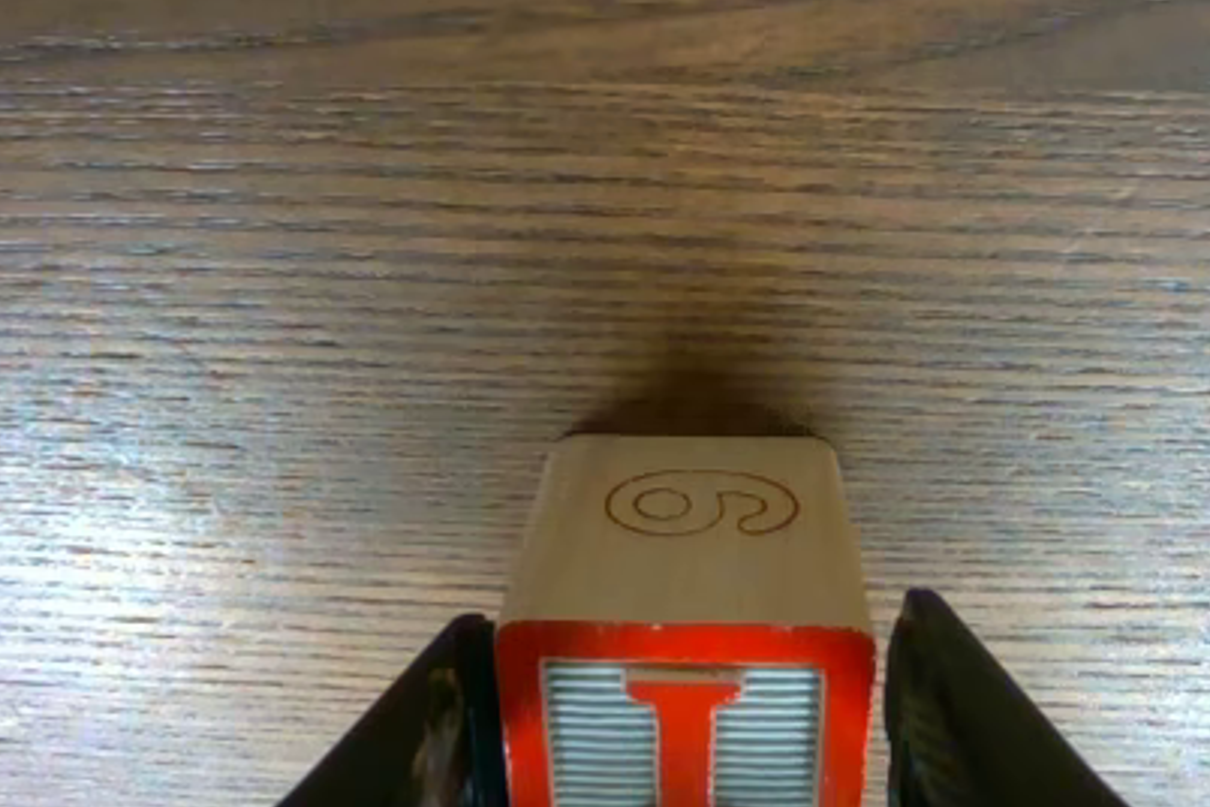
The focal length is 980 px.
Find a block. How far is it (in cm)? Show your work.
Pixel: (684, 645)
Opposite edges: (498, 648), (874, 648)
Span in pixels = 874 − 498 = 376 px
Physical span ≈ 3.0 cm
Depth = focal length × physical span / span in pixels = 980 × 3.0 / 376 = 7.8 cm
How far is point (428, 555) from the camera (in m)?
0.112
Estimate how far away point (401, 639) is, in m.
0.117
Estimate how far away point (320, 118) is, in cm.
9.4
